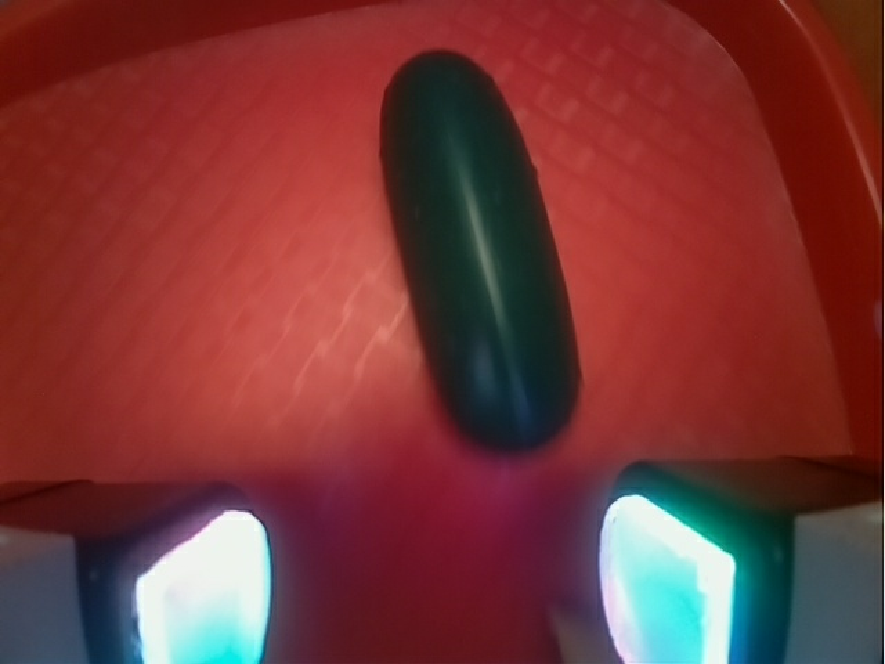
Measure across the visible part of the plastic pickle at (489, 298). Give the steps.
Real size ≈ 8.0 cm
Endpoints: (429, 51), (526, 450)
Size in pixels = √((526 − 429)² + (450 − 51)²) = 411 px
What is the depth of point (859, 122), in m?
0.09
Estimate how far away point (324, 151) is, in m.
0.10
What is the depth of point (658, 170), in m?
0.10
